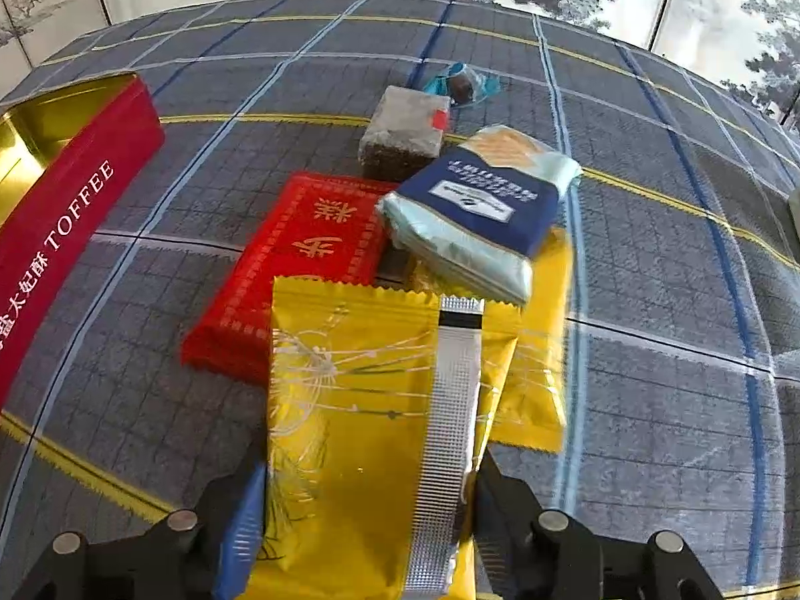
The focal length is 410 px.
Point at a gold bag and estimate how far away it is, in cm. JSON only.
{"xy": [357, 356], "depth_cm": 11.1}
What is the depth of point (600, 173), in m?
0.20
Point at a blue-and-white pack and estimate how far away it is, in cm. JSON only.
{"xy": [475, 214], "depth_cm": 13.4}
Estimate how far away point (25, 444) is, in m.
0.13
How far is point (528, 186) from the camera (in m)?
0.15
